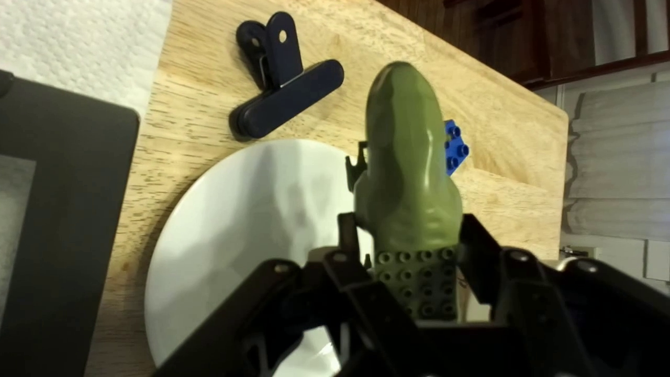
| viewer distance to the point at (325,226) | 10.1 in |
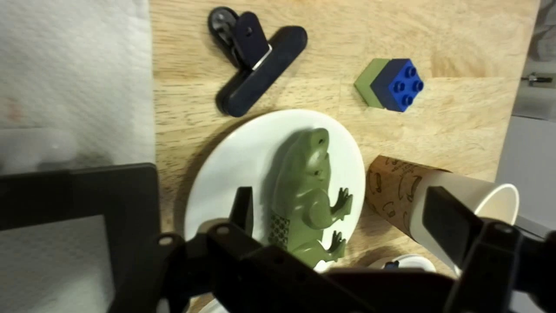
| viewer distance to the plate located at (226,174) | 9.3 in |
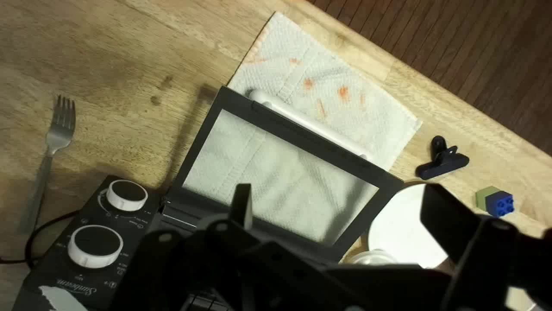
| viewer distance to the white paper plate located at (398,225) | 20.6 in |
